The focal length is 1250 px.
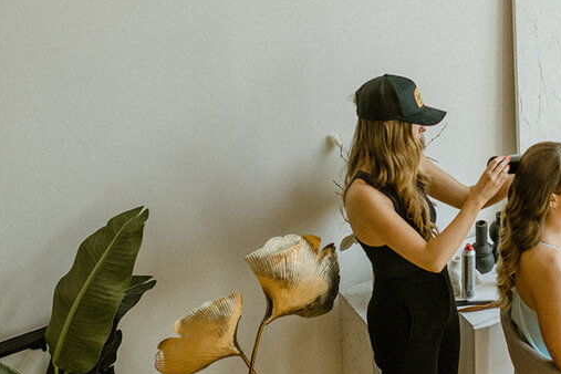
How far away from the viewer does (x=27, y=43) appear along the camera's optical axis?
3.60m

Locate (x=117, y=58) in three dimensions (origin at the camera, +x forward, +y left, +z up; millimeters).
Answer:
(3727, 467, 374)

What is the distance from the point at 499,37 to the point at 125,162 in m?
1.36

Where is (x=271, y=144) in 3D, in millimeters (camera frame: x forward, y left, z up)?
(4060, 27, 137)

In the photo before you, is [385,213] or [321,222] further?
[321,222]

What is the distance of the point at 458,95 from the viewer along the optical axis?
4310 millimetres

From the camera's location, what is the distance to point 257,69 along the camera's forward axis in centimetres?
393

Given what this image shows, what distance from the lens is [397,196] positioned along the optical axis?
3663mm

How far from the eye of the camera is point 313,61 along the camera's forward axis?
13.1ft

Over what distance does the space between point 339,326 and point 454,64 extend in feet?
3.34

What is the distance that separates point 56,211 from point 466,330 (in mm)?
1379

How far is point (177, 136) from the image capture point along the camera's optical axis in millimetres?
3916

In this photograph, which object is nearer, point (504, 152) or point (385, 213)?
point (385, 213)

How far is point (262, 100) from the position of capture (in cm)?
398

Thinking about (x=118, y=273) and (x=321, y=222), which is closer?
(x=118, y=273)

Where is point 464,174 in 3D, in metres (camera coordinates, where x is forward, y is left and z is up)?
(4.46, -0.66, 0.05)

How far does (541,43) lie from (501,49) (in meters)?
0.14

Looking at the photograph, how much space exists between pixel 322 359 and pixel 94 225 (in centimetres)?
106

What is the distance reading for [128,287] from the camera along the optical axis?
372cm

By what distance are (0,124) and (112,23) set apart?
423 mm

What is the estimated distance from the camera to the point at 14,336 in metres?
3.96
